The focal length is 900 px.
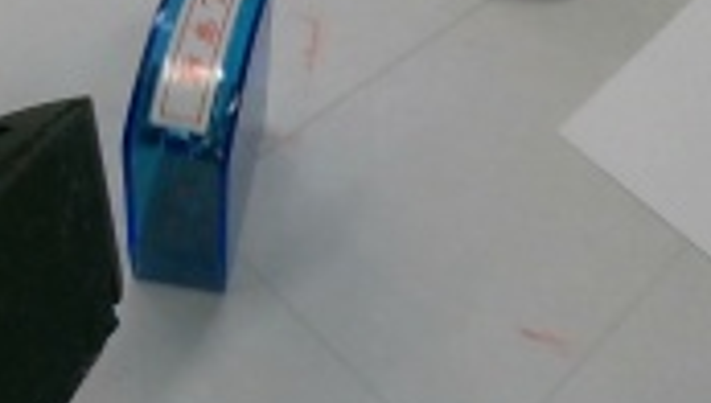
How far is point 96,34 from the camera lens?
0.782 feet

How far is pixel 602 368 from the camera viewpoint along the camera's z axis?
209 millimetres

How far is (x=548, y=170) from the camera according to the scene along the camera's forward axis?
0.778 feet

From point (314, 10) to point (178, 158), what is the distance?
0.100 metres

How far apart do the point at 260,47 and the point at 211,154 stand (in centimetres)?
2.8

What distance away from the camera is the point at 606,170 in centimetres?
24.0

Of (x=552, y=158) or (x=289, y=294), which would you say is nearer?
(x=289, y=294)

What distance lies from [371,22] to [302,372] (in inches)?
4.17

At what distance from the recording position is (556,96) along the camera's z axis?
251mm

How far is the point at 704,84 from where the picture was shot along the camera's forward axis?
0.860 ft

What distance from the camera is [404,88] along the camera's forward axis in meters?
0.244

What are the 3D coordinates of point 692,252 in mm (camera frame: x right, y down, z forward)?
(90, 14, 230)

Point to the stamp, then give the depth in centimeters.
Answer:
(195,117), 16.6 centimeters

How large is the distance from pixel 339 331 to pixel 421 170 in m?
0.050

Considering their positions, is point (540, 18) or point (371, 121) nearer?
point (371, 121)

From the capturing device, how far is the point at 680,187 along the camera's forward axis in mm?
241

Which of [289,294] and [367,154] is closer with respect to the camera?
[289,294]

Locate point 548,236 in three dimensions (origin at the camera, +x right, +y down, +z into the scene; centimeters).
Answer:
(5.0, 0.9, 22.6)
